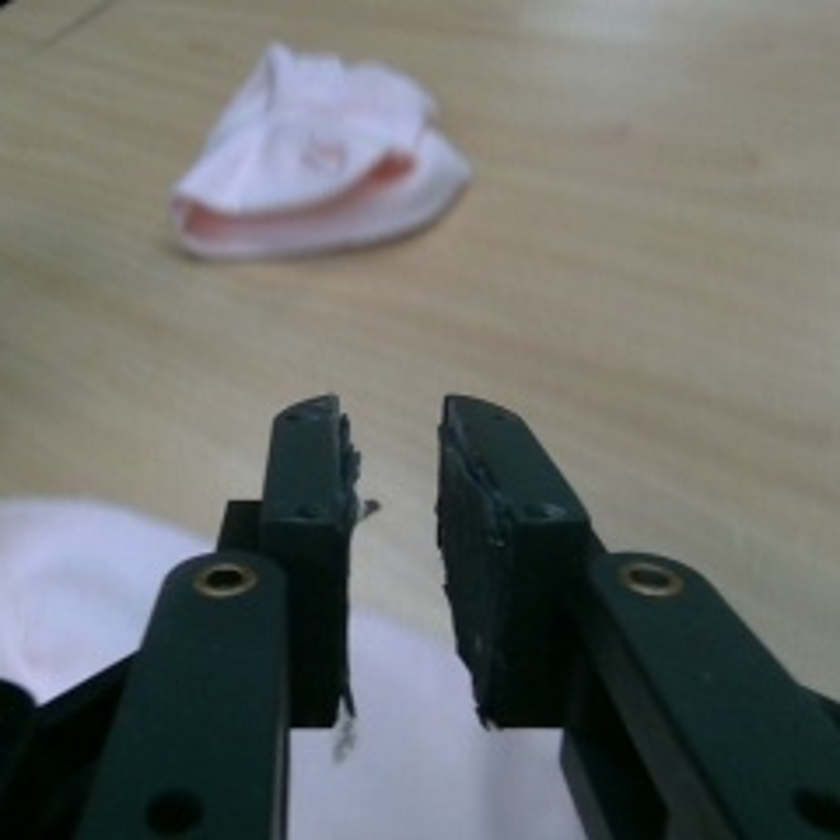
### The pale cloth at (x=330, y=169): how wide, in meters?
Approximately 0.084 meters

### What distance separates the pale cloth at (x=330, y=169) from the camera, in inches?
Approximately 9.2 inches

